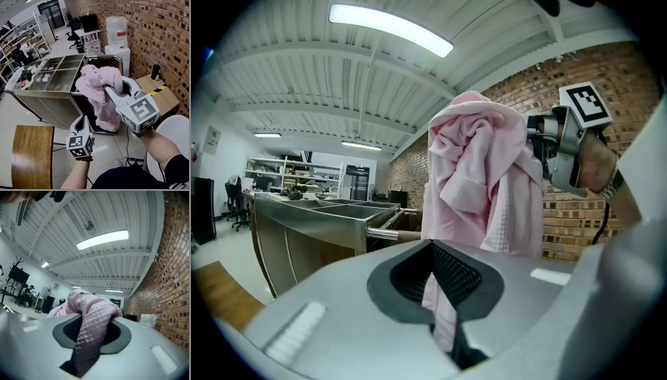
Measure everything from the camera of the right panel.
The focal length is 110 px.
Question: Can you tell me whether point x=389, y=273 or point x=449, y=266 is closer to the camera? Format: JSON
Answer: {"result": "point x=389, y=273"}

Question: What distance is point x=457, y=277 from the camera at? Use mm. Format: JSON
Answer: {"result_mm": 68}

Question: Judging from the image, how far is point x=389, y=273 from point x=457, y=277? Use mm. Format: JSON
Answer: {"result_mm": 49}

